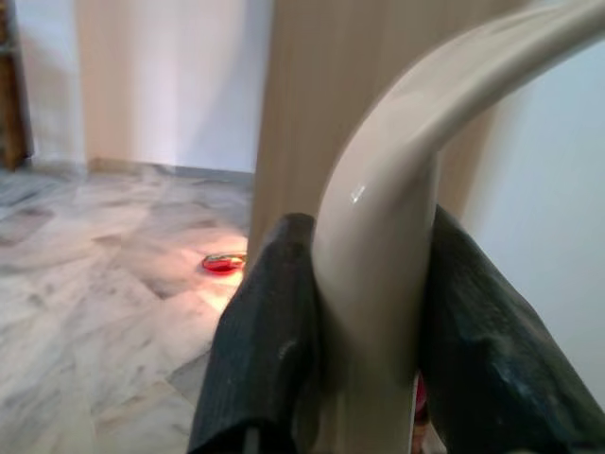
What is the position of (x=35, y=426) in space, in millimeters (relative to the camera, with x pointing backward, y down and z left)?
(-878, 472, 617)

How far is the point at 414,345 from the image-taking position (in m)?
0.069

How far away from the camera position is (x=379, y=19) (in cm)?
74.1

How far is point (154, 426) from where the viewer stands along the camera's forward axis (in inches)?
36.32

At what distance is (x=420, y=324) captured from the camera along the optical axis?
67 millimetres

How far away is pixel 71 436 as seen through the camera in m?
0.864

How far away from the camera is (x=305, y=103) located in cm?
77.2

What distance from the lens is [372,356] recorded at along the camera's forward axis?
0.068 m

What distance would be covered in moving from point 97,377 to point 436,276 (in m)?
1.211

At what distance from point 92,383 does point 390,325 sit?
1193 mm

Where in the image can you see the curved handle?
(388, 237)

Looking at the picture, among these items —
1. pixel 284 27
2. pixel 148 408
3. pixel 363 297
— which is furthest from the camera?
pixel 148 408

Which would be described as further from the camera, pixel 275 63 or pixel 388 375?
pixel 275 63

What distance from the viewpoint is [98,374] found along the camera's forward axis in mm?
1052

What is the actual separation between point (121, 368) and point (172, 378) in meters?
0.150

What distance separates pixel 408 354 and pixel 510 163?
0.788 m

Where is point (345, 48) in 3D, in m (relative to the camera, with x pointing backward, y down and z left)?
(-0.755, -0.342, -0.084)

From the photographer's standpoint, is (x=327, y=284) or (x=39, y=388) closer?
(x=327, y=284)
